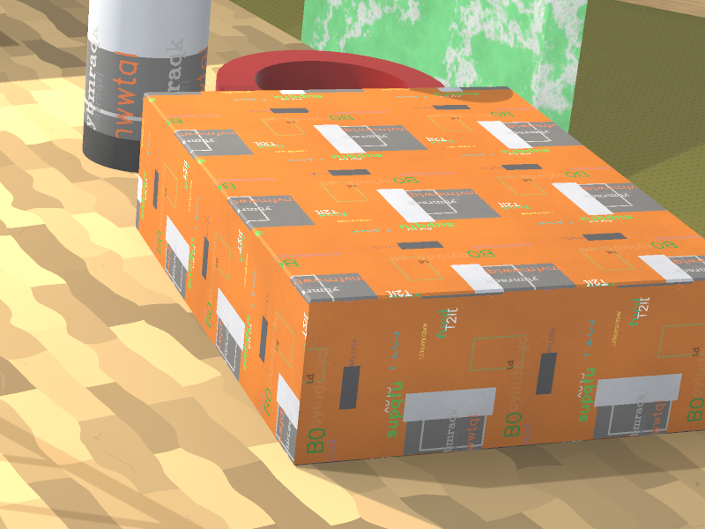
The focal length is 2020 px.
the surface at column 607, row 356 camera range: 68.1 cm
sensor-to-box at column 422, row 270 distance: 66.5 cm
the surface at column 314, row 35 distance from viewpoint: 314.2 cm
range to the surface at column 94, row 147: 89.7 cm
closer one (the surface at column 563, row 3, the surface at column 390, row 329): the surface at column 390, row 329
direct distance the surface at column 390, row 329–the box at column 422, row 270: 2.8 cm
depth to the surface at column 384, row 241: 68.5 cm
